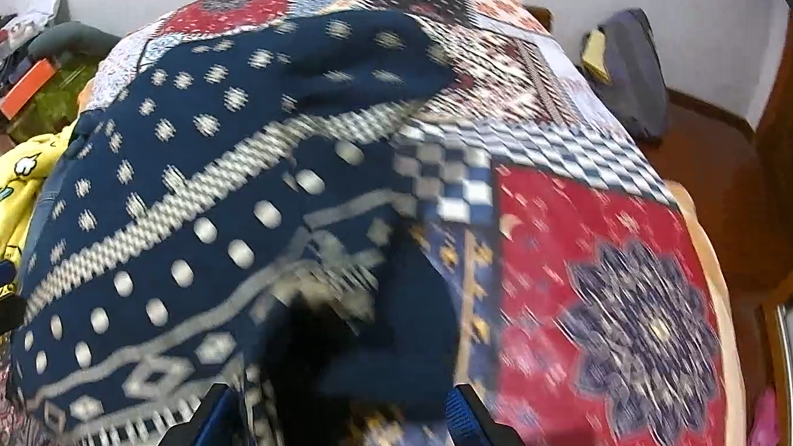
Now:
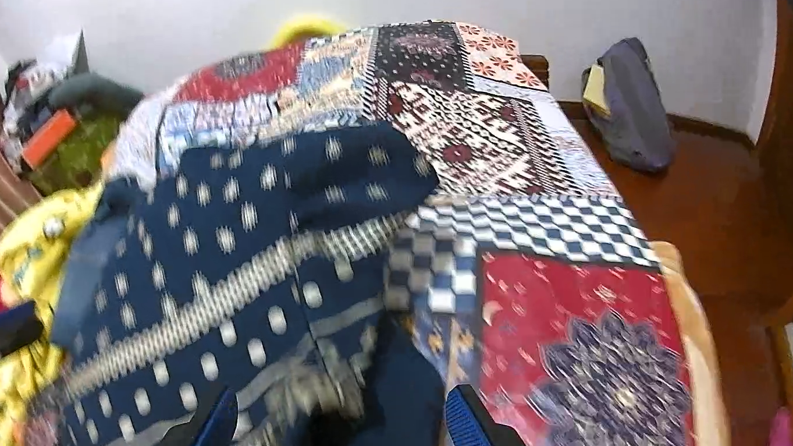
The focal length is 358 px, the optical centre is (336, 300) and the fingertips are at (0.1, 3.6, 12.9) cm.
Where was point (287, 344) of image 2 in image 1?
[277, 246]
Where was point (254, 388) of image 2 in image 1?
[237, 300]
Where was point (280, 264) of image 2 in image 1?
[271, 148]
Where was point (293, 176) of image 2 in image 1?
[290, 57]
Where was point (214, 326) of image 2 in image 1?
[189, 219]
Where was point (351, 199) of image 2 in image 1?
[357, 81]
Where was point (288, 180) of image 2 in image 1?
[284, 60]
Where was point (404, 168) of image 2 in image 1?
[416, 55]
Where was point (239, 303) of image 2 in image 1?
[222, 193]
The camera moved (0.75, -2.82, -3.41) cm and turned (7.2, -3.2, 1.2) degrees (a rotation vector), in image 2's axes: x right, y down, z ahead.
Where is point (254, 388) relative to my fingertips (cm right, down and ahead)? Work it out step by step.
Match in image 1: (237, 300)
Lens distortion: too large to triangulate
Depth by eye: about 17.7 cm
Right of the camera: about -4.2 cm
Down from the camera: about 4.5 cm
Offset = (right, down, depth) - fingertips = (-4.2, 4.5, 17.7) - (0.1, 3.6, 12.9) = (-4.3, 0.9, 4.8) cm
Between the fingers? no
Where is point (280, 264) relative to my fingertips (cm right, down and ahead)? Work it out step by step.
Match in image 1: (271, 148)
Lens distortion: too large to triangulate
Depth by eye: about 19.0 cm
Right of the camera = (x - centre x) * depth / focal length = (280 - 336) * 19.0 / 358 = -3.0 cm
Down from the camera = (y - centre y) * depth / focal length = (264 - 300) * 19.0 / 358 = -1.9 cm
Offset = (right, down, depth) - fingertips = (-3.0, -1.9, 19.0) - (0.1, 3.6, 12.9) = (-3.1, -5.5, 6.1) cm
Between the fingers? no
